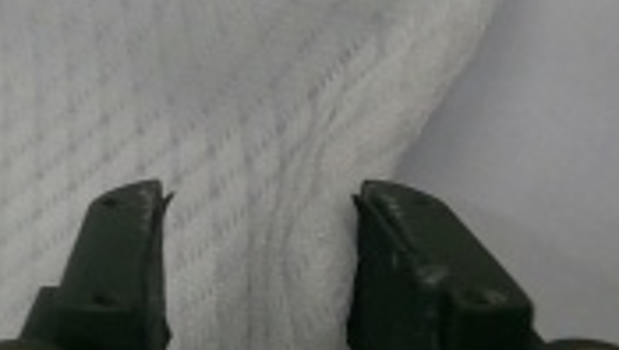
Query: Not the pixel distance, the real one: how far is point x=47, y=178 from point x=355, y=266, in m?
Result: 0.062 m
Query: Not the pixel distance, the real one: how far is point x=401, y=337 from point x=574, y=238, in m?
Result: 0.050 m
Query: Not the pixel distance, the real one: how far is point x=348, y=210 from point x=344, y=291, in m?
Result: 0.011 m
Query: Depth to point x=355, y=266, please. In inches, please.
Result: Maybe 3.8 in.
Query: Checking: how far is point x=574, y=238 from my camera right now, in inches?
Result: It's 4.7 in away.
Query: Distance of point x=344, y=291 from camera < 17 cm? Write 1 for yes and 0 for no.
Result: 1
